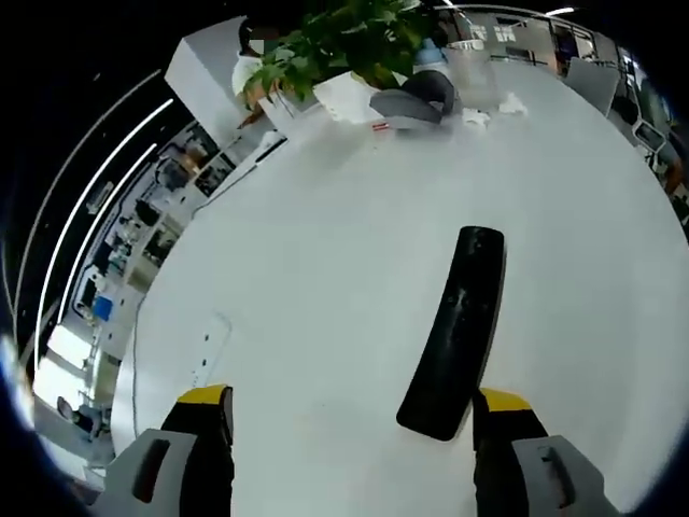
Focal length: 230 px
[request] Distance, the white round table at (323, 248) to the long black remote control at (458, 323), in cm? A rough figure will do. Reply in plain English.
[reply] The white round table at (323, 248) and the long black remote control at (458, 323) sit about 16cm from each other.
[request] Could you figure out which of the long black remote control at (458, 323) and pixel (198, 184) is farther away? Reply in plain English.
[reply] Of the long black remote control at (458, 323) and pixel (198, 184), the one with the larger depth is pixel (198, 184).
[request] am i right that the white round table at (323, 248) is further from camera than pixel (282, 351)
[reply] Yes
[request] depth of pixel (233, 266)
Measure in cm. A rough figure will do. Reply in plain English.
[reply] From the lens, pixel (233, 266) is about 30cm away.
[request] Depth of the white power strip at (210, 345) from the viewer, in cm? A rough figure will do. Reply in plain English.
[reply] The z-distance from the camera to the white power strip at (210, 345) is 24cm.
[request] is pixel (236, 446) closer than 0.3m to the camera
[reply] Yes
